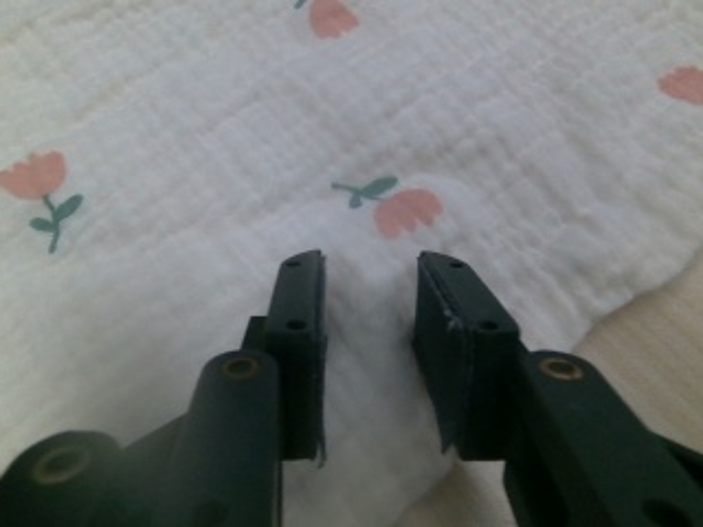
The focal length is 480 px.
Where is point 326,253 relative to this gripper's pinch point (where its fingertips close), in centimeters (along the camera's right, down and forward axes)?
(-0.9, -1.1, 0.3)

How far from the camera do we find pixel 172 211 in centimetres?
12.2

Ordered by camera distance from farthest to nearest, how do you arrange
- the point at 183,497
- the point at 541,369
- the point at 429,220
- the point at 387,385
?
the point at 429,220, the point at 387,385, the point at 541,369, the point at 183,497

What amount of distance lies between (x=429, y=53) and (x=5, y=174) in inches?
4.95

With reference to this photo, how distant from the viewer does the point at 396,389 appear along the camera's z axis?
0.103 meters

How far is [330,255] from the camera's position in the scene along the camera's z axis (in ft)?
0.380

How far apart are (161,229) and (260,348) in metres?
0.061

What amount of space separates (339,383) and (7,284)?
0.086 metres

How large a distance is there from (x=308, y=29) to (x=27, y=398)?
127 millimetres

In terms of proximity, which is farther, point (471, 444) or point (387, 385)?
point (387, 385)

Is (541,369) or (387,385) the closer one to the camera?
(541,369)

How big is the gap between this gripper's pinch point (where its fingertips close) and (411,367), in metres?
0.022

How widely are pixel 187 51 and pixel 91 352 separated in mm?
93

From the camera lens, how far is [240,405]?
0.192ft

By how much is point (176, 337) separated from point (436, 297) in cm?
6.2

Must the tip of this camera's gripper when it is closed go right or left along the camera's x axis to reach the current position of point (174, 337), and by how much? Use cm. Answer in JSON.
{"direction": "left", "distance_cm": 4.5}

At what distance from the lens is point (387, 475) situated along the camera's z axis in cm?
10.0

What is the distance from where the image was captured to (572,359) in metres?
0.072

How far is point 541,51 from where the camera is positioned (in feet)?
0.479

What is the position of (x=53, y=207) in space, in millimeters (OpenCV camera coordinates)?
(-79, -15, 122)

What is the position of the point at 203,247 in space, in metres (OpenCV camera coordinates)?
(-0.038, -0.004, 0.119)

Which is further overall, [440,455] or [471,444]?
[440,455]

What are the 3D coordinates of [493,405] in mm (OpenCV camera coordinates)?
(22, 22, 74)

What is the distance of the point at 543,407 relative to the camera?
0.062 m

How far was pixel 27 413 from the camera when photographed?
0.103 metres

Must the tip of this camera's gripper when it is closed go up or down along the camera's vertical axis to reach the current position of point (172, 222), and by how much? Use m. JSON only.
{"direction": "up", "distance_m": 0.019}

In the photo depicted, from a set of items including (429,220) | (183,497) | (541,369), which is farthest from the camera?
(429,220)
